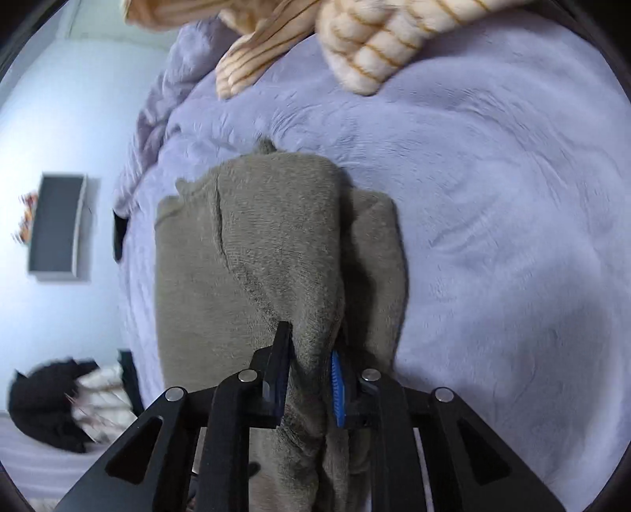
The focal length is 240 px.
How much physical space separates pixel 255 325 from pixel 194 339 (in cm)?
7.2

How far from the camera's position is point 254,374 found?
0.076 metres

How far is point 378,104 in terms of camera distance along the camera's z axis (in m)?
0.094

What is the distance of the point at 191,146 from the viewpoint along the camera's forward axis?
256mm

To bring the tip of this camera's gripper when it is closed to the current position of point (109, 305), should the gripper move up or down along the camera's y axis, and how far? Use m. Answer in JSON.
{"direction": "down", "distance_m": 0.174}

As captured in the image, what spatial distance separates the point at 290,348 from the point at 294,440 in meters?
0.049

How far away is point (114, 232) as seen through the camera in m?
0.658

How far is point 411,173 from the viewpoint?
8.5 cm

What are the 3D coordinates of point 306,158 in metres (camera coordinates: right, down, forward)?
(-0.002, -0.050, 0.101)

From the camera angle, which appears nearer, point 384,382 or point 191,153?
point 384,382

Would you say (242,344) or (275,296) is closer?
(275,296)

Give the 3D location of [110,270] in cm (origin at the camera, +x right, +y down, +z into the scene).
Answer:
(-116.5, 0.4, 106.7)

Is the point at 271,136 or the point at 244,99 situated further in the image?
the point at 244,99

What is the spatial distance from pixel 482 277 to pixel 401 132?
0.066 meters

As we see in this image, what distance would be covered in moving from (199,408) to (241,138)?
0.573ft

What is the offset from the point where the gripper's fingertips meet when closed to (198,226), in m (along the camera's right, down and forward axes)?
(-0.081, -0.068, 0.032)

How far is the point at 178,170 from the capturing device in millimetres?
282

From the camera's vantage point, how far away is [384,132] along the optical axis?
89 millimetres

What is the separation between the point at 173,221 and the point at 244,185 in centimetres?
11.8

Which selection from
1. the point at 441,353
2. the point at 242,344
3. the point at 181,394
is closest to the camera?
the point at 181,394

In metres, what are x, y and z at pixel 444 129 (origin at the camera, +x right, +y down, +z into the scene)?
(0.055, -0.057, 0.075)

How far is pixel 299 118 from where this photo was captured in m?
0.119

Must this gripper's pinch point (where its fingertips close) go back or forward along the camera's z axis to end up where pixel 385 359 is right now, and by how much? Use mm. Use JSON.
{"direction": "back", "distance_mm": 32}

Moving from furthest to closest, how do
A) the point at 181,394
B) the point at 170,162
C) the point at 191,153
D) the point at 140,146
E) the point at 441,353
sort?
the point at 140,146, the point at 170,162, the point at 191,153, the point at 441,353, the point at 181,394

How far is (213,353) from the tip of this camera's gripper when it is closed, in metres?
0.066

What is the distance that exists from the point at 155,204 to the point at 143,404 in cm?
75.7

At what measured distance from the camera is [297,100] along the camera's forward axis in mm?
127
